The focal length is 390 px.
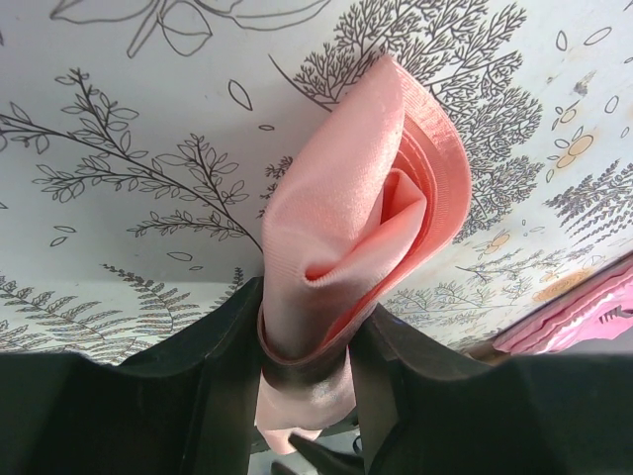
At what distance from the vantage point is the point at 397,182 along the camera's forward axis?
0.106m

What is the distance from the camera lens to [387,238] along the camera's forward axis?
9.6 centimetres

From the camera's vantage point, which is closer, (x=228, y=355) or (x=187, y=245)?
(x=228, y=355)

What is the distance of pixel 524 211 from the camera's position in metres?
0.177

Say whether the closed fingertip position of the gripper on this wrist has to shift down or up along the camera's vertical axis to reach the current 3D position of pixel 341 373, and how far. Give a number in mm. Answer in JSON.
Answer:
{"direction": "down", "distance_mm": 30}

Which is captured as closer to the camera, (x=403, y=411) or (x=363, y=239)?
(x=403, y=411)

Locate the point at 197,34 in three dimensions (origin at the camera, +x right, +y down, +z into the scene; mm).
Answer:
(-21, -39, 73)

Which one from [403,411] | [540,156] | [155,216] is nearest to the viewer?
[403,411]

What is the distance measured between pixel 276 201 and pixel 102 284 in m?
0.071

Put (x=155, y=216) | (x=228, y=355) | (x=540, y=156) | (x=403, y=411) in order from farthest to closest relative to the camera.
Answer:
1. (x=540, y=156)
2. (x=155, y=216)
3. (x=228, y=355)
4. (x=403, y=411)

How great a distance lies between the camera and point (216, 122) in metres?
0.090

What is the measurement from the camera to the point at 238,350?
9.4cm

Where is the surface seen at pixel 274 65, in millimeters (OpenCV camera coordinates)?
(-7, -38, 83)

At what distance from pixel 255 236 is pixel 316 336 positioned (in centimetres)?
3.8

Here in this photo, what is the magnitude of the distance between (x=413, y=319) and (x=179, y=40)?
217 mm

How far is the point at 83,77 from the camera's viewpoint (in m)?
0.073

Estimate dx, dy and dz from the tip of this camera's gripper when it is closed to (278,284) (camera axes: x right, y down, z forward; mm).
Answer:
(-7, -7, -48)

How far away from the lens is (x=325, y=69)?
88mm

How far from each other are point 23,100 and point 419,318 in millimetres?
231

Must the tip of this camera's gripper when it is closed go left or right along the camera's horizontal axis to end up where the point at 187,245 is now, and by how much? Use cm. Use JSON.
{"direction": "left", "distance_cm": 3.7}

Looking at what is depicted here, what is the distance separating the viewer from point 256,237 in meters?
0.129

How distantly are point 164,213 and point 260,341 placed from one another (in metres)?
0.050

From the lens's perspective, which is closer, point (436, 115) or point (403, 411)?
point (403, 411)

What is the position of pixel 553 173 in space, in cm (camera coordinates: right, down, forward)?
(10.0, -2.8, 15.8)

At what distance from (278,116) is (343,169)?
0.070 ft

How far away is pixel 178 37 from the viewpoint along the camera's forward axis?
73 mm

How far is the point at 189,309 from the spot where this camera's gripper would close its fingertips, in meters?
0.046
